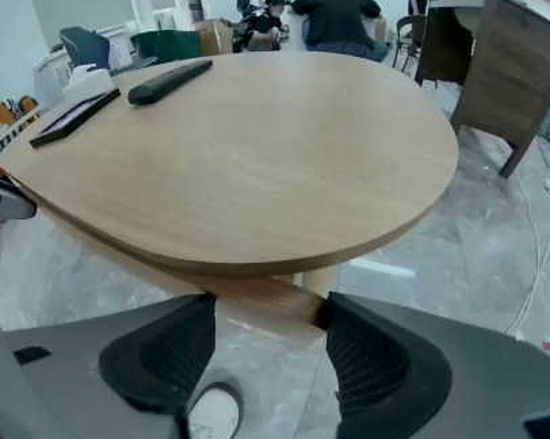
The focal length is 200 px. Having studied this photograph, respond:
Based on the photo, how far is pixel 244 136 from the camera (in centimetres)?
13.8

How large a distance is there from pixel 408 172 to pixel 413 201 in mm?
23

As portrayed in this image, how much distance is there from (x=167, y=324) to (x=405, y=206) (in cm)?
11.4

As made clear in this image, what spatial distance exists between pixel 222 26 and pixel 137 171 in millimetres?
4370

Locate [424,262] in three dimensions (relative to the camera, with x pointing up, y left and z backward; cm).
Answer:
(-13.3, -43.1, -51.6)

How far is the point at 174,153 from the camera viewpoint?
0.427 ft

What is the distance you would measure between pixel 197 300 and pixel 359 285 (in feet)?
1.649

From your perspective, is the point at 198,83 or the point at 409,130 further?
the point at 198,83

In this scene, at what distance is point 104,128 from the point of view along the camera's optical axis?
18.1cm

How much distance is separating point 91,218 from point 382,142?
195 millimetres

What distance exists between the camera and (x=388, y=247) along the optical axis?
55.7 cm

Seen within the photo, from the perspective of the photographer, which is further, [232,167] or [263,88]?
[263,88]

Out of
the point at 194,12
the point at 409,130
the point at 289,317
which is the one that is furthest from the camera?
the point at 194,12

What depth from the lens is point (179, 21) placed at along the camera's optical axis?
8.262ft

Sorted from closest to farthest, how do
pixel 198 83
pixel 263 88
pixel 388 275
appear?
pixel 263 88, pixel 198 83, pixel 388 275

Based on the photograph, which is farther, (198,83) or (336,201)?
(198,83)

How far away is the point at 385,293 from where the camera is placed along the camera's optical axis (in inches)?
18.91

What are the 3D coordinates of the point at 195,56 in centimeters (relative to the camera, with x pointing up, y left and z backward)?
(262.2, 128.7, -253.0)

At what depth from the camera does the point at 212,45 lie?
2.734 meters

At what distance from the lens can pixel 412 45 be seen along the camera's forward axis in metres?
1.299

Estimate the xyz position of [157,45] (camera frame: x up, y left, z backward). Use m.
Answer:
(2.272, 1.562, -1.867)

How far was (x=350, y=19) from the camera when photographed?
0.924 meters

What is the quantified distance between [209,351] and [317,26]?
1698 mm
